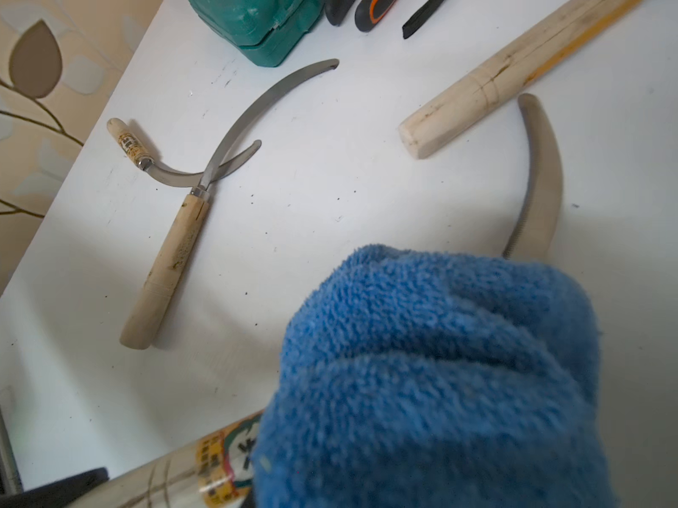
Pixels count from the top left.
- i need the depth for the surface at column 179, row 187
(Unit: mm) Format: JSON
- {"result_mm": 291}
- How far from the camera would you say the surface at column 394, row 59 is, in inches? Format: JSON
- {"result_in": 8.7}
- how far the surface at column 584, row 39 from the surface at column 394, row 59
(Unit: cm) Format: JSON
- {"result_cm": 11.2}
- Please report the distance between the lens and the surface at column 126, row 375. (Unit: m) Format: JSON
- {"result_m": 0.241}
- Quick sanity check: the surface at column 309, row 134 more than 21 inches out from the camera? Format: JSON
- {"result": false}
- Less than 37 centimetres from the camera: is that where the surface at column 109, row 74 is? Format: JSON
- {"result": false}
